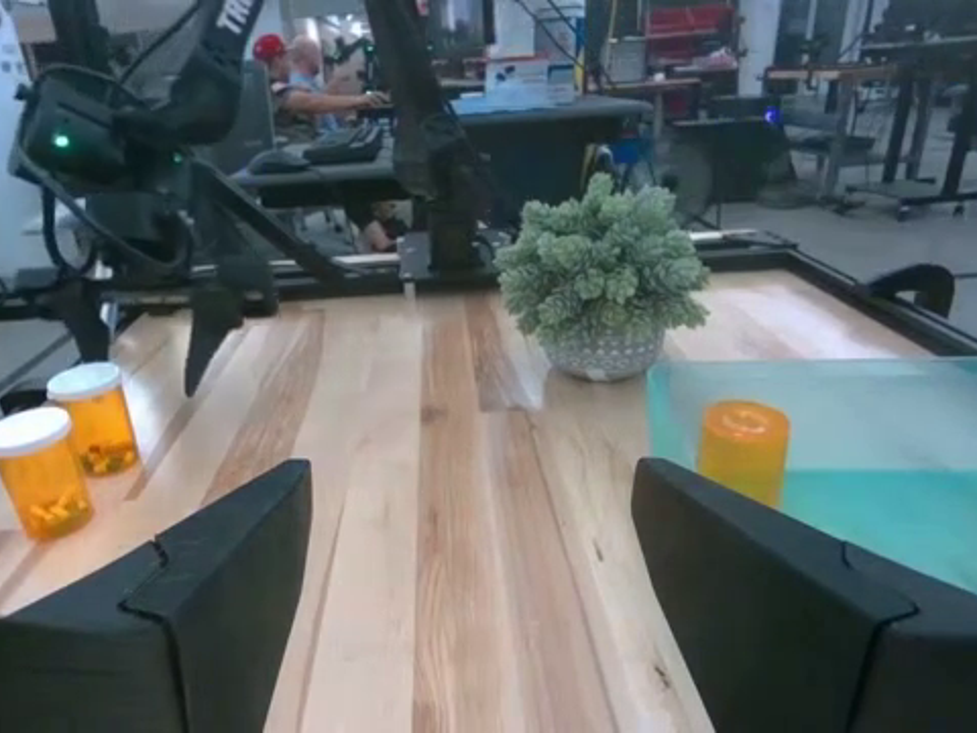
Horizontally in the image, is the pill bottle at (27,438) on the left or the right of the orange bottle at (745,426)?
left
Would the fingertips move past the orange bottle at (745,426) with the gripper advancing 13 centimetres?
No
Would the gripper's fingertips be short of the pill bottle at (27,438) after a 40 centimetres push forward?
No
